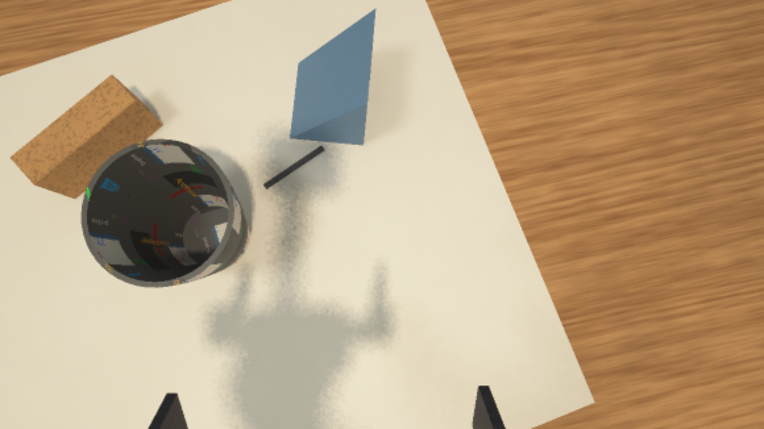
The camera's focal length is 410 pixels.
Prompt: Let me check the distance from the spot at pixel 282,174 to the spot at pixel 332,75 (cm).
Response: 8.0

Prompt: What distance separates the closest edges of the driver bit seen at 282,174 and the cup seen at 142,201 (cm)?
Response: 2.6

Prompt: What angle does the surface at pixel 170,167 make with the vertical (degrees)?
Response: 8

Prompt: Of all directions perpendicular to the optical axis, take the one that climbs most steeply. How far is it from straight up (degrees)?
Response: 78

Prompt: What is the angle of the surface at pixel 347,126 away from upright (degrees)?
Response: 0

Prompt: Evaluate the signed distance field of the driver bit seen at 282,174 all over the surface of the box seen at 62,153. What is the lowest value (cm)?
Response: 9.2

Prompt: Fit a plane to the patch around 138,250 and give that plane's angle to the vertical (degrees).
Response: 9

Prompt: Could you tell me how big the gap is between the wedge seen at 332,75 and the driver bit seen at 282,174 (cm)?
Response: 0.4

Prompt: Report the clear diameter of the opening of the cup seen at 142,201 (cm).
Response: 7.5

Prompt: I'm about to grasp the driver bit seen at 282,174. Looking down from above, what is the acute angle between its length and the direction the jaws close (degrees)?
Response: 34

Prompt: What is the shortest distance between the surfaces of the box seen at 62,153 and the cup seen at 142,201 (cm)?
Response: 5.9

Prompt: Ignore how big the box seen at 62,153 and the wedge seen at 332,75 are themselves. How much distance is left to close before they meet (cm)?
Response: 9.9

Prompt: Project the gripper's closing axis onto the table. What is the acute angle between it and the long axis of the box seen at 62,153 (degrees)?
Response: 42

